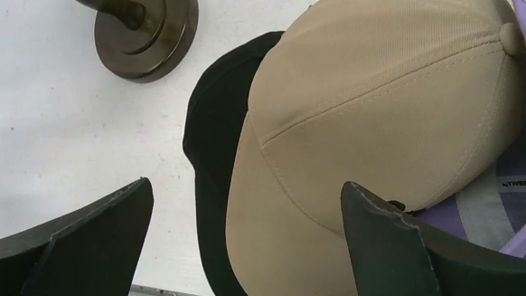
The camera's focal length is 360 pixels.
Query: Turn this picture upside down. Is the tan hat located at (391, 90) then on the left or right of the black hat located at (219, 100)?
Result: left
Query: Drawing a vertical line through the brim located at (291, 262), how many of the tan hat located at (391, 90) and the brim lie strictly to its right in the picture: one or none?
Result: one
